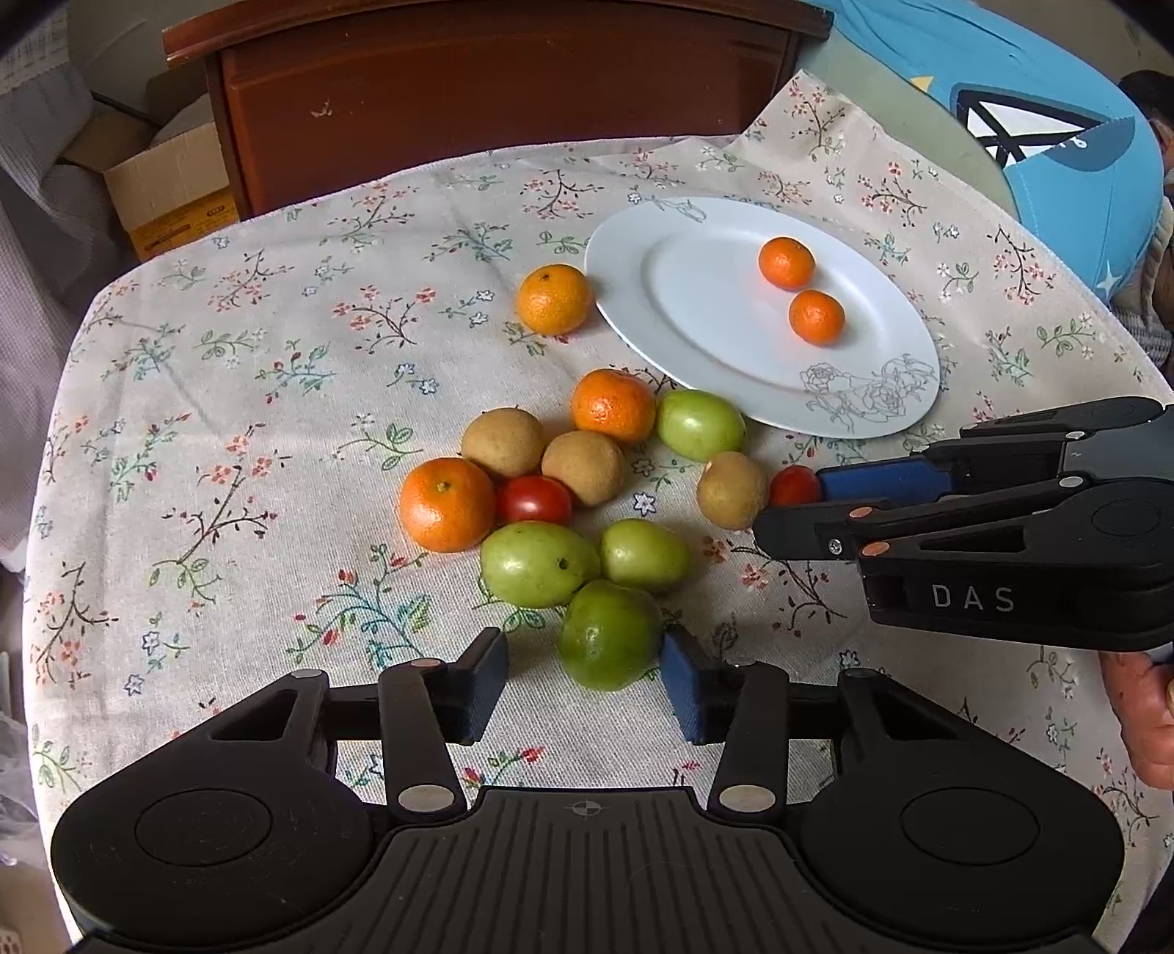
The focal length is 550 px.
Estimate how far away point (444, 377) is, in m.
0.227
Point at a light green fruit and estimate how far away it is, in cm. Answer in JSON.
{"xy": [536, 564], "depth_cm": 15.9}
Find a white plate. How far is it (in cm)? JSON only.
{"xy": [682, 289], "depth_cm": 27.0}
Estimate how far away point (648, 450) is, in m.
0.216
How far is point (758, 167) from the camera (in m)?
0.377
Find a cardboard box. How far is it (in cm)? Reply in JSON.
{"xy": [169, 194], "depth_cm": 31.6}
